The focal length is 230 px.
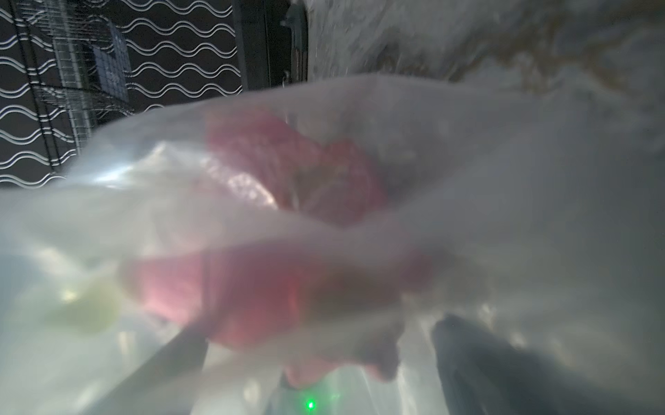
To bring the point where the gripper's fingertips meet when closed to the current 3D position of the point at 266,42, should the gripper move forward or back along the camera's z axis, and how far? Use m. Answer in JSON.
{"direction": "forward", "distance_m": 0.189}

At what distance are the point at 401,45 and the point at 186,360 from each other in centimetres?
14.6

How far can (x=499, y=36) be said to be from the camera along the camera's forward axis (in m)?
0.066

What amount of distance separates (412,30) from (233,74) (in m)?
0.577

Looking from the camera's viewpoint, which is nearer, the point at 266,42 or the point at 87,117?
the point at 266,42

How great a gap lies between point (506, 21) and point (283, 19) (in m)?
0.291

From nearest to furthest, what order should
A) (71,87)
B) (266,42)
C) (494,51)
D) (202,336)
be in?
(494,51) → (202,336) → (266,42) → (71,87)

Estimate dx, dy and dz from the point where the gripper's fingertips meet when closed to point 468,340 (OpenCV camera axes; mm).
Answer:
(48, -7, -16)

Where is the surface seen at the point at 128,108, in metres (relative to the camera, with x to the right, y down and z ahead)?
(-0.423, -0.194, 0.503)

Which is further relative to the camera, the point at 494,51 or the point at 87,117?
the point at 87,117

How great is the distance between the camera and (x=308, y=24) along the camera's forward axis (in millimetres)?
229

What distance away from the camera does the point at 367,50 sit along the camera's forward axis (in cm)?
13.1

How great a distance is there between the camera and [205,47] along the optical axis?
536mm

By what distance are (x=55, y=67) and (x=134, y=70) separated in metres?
0.130

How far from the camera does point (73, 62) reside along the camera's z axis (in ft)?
1.523

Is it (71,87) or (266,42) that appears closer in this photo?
(266,42)

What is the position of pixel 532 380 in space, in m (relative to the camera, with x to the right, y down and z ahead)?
(0.056, 0.044, 0.062)

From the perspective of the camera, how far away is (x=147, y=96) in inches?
20.09

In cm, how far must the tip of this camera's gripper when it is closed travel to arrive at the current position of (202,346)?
4.9

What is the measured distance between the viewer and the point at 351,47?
5.86 inches

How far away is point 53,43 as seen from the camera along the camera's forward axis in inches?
17.81

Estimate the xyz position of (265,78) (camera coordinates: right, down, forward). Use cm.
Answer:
(-7.6, -15.1, 29.9)

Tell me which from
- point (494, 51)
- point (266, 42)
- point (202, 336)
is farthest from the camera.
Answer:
point (266, 42)

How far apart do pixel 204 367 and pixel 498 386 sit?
0.100 metres

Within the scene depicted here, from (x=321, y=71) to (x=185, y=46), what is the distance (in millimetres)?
495

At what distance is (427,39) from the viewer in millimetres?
89

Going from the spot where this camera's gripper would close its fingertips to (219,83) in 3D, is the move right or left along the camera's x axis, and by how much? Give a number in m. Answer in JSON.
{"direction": "left", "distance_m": 0.251}
